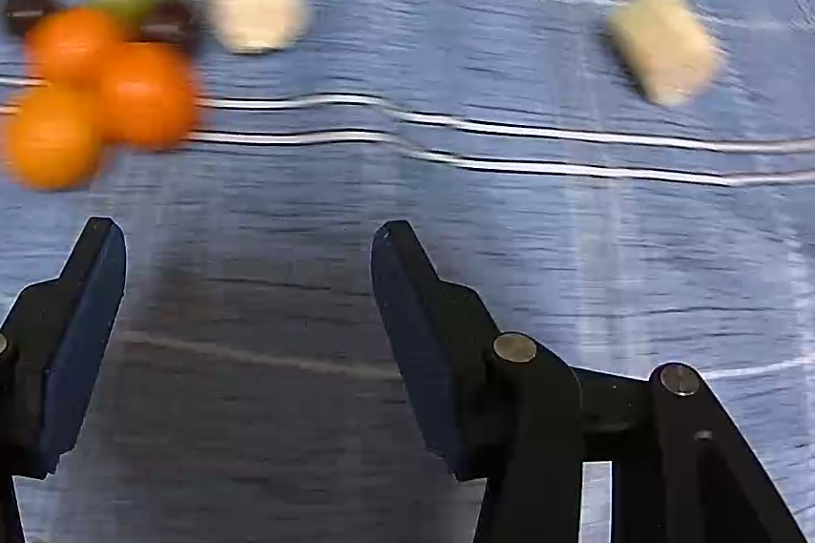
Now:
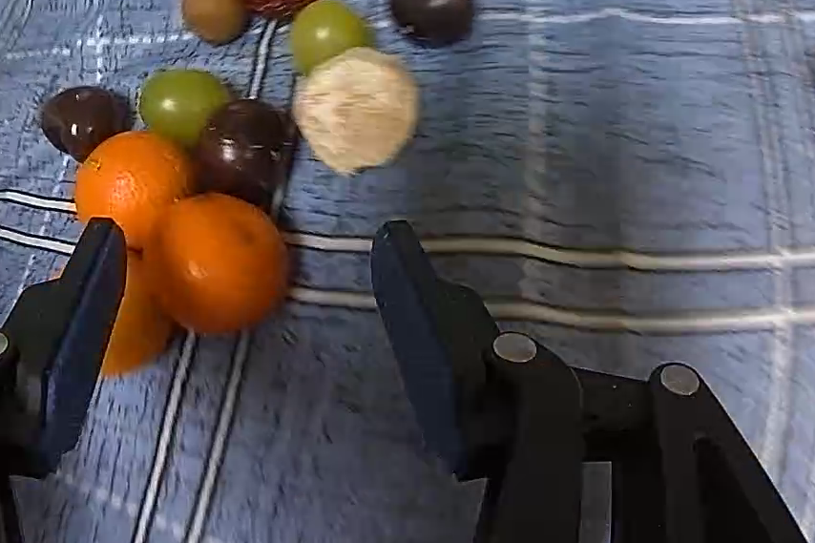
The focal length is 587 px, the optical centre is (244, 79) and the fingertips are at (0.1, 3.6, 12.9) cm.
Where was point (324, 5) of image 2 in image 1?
out of view
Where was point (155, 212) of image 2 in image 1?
[89, 64]
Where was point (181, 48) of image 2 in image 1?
out of view
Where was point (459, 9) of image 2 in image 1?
out of view
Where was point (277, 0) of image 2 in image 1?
out of view
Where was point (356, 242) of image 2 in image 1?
[245, 104]
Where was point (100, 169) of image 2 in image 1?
[38, 43]
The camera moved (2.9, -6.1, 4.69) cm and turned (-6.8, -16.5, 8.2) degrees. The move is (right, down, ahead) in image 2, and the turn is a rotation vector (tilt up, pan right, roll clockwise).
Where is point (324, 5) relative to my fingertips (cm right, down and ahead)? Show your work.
In image 1: out of view, so can't triangulate
Estimated depth: about 16.1 cm
Right of the camera = (x - centre x) * depth / focal length = (324 - 244) * 16.1 / 587 = 2.2 cm
Down from the camera = (y - centre y) * depth / focal length = (5 - 79) * 16.1 / 587 = -2.0 cm
Offset = (right, down, depth) - fingertips = (2.2, -2.0, 16.1) - (0.1, 3.6, 12.9) = (2.1, -5.6, 3.2) cm
Is that point where the fingertips would close? no
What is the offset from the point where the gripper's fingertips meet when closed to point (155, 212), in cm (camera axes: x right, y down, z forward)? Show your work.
In image 1: (89, 64)
Lens distortion: small
Without the rotation = (89, 64) rotated by (6.8, 16.5, -8.2) degrees = (255, 5)
Shift in y = 5 - 212 = -207 px
Pixels from centre = 5 - 79 = -74 px
Depth = (focal length * move down - pixels from centre * move ahead) / shift = (587 * (-6.1) - (-74) * 4.69) / (-207) = (-3580.7 - (-347.06)) / (-207) = -3233.64 / (-207) = 15.6 cm
Right of the camera = (x - centre x) * depth / focal length = (155 - 244) * 15.6 / 587 = -2.4 cm
Down from the camera = (y - centre y) * depth / focal length = (212 - 79) * 15.6 / 587 = 3.5 cm
Offset = (right, down, depth) - fingertips = (-2.4, 3.5, 15.6) - (0.1, 3.6, 12.9) = (-2.5, -0.1, 2.7) cm
Is that point where the fingertips would close? no
